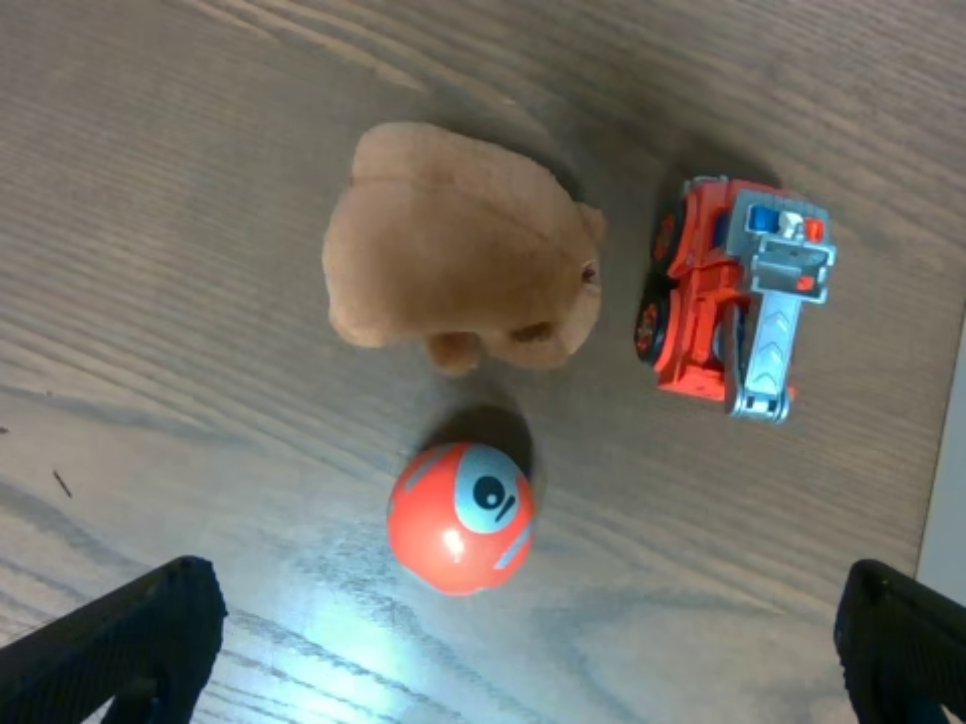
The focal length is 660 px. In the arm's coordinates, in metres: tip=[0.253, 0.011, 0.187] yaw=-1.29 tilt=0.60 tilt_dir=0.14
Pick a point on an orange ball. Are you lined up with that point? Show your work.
Orange ball: at (459, 515)
Going straight down, the gripper lands at: (478, 508)
Error right in the image ≈ -0.007 m
Error up in the image ≈ -0.003 m
Image right, in the arm's axes = (cos(yaw), sin(yaw)) = (cos(-1.29), sin(-1.29)) = (0.277, -0.961)
Image up, in the arm's axes = (-sin(yaw), cos(yaw)) = (0.961, 0.277)
Move = error right · image right + error up · image up = -0.007 · (0.277, -0.961) + (-0.003) · (0.961, 0.277) = (-0.005, 0.006) m
Goal = tip + move = (0.253, 0.011) + (-0.005, 0.006) = (0.248, 0.017) m
Distance to move = √((-0.005)² + 0.006²) = 0.008 m
Lined up (within 0.02 m)? 0.008 < 0.02, so yes
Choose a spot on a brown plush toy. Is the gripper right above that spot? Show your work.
Brown plush toy: at (463, 240)
Going straight down, the gripper lands at: (478, 508)
Error right in the image ≈ -0.008 m
Error up in the image ≈ 0.089 m
Image right, in the arm's axes = (cos(yaw), sin(yaw)) = (cos(-1.29), sin(-1.29)) = (0.277, -0.961)
Image up, in the arm's axes = (-sin(yaw), cos(yaw)) = (0.961, 0.277)
Move = error right · image right + error up · image up = -0.008 · (0.277, -0.961) + 0.089 · (0.961, 0.277) = (0.083, 0.032) m
Goal = tip + move = (0.253, 0.011) + (0.083, 0.032) = (0.336, 0.043) m
Distance to move = √(0.083² + 0.032²) = 0.089 m
Lined up (within 0.02 m)? 0.089 ≥ 0.02, so no
